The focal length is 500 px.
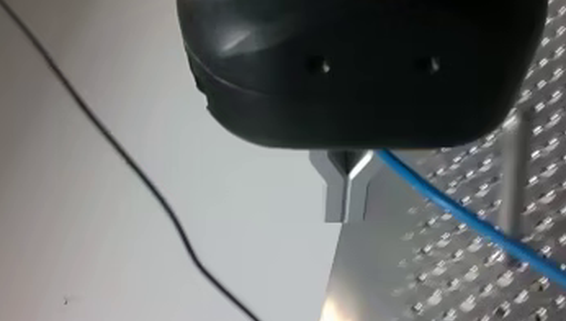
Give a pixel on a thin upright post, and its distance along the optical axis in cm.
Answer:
(511, 174), 33.3 cm

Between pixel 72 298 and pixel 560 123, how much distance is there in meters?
0.405

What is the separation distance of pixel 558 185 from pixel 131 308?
0.324 m

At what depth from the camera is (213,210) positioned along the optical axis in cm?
41.0

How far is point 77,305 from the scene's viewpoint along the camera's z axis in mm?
419

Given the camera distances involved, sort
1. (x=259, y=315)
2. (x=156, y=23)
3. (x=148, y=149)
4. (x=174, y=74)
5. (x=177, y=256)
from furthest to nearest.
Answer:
(x=156, y=23) → (x=174, y=74) → (x=148, y=149) → (x=177, y=256) → (x=259, y=315)

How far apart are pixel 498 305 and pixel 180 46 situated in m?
0.394

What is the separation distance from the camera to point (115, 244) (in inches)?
17.16

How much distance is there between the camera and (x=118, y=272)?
42.0cm

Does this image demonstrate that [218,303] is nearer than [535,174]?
No

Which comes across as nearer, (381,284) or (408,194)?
(381,284)

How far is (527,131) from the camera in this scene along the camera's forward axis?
1.133ft

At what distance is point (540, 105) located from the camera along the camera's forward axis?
35.2 cm

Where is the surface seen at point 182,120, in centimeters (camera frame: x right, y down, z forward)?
(-9.4, -3.7, 47.5)

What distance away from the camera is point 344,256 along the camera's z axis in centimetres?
34.7

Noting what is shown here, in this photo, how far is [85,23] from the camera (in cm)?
61.2

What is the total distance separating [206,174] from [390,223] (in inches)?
6.62

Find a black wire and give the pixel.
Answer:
(162,200)

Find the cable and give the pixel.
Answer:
(485, 226)

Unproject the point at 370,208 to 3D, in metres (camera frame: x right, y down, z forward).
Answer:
(0.064, 0.035, 0.358)
